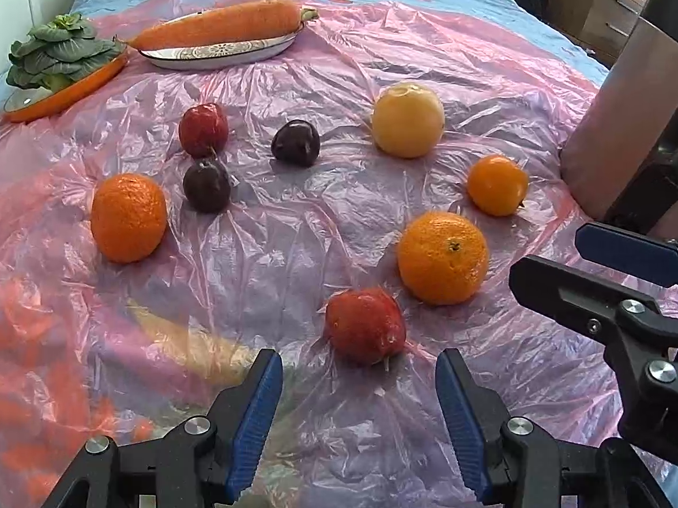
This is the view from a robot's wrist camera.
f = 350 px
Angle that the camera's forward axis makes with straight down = 37°
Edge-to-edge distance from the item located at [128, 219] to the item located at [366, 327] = 8.7 centimeters
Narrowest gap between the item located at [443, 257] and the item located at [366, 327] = 1.8 centimeters
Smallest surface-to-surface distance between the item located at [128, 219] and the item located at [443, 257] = 11.1 centimeters
